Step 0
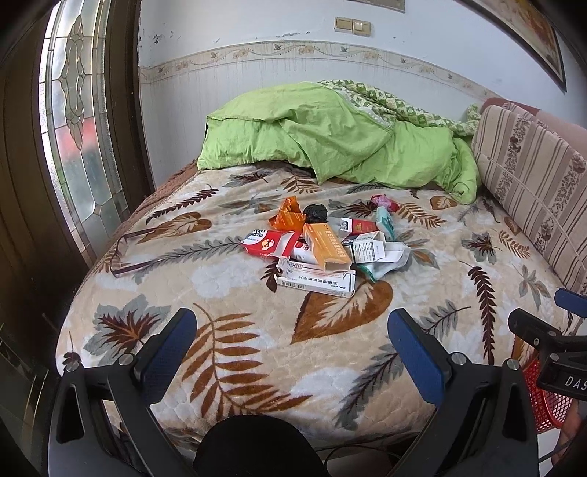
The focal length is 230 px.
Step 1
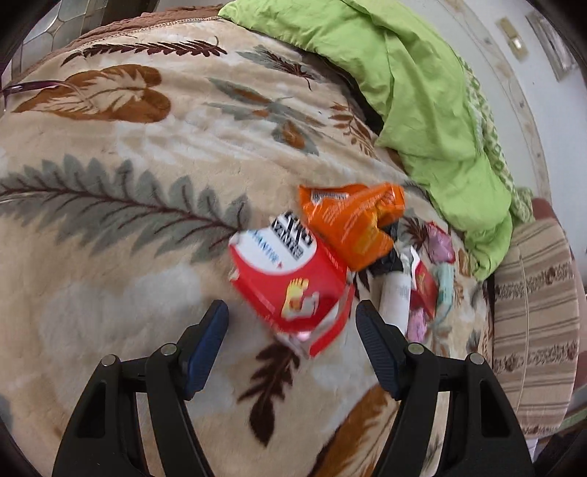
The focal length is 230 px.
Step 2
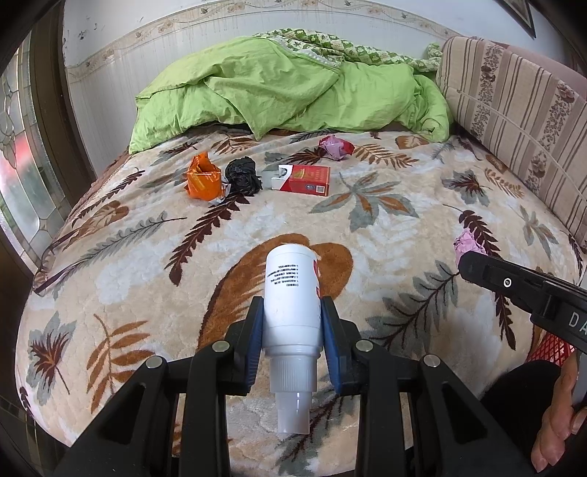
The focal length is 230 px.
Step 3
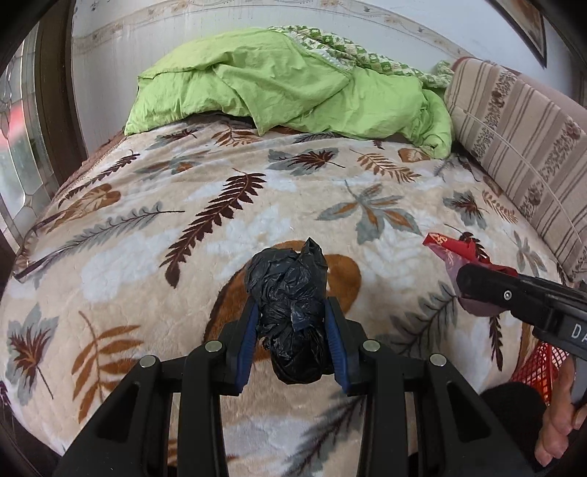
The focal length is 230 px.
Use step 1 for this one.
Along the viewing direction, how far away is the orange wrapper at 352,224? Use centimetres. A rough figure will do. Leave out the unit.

15

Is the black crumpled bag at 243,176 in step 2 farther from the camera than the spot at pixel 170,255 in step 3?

Yes.

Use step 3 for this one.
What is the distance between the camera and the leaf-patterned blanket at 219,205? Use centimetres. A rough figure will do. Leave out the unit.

29

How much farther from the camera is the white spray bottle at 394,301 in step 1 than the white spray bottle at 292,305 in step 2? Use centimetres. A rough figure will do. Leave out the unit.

9

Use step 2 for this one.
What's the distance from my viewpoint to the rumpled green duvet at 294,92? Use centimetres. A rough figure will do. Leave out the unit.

51

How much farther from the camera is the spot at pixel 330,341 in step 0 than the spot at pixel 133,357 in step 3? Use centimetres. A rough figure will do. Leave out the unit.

12

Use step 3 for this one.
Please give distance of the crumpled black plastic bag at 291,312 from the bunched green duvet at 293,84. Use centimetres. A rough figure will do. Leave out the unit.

59

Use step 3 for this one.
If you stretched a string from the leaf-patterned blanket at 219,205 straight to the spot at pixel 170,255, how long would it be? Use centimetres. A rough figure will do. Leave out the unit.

11

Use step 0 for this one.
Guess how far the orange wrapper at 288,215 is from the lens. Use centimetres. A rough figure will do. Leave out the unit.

41

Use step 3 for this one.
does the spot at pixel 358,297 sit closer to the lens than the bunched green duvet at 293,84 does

Yes.

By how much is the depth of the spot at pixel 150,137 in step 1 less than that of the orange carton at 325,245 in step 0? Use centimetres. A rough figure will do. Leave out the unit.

22

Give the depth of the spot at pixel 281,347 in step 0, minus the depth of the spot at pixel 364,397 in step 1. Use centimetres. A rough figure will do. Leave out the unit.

10

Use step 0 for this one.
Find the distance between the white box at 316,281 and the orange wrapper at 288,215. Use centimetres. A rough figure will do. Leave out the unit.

14

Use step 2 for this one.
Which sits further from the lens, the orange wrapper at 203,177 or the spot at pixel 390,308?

orange wrapper at 203,177

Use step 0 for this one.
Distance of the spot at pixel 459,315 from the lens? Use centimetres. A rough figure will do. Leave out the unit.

28

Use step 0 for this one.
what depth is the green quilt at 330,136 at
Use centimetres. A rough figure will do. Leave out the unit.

64

